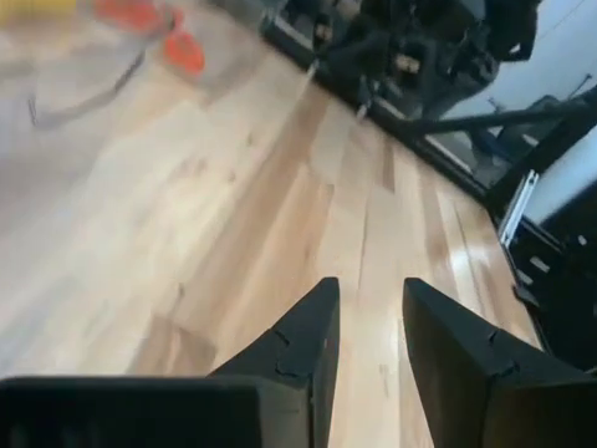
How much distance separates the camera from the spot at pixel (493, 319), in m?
0.458 m.
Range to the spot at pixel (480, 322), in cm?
7.5 cm.
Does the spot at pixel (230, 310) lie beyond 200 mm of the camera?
Yep.
